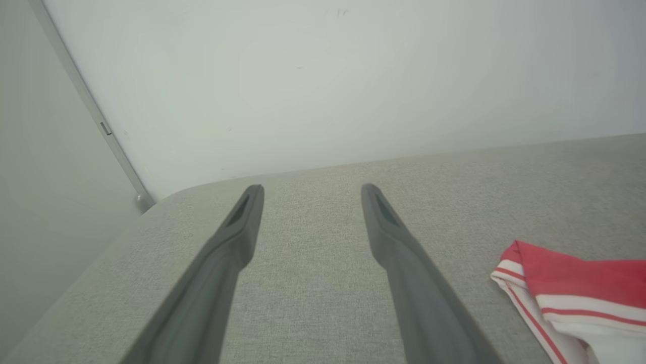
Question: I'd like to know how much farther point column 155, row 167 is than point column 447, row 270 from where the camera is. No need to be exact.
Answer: 51 cm.

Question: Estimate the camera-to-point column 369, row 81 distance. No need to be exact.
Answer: 56 cm.

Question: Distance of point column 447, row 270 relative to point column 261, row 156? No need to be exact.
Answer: 56 cm.

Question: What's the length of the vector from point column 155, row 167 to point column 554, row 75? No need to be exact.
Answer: 105 cm.

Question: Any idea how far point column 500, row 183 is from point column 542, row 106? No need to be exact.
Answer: 40 cm.

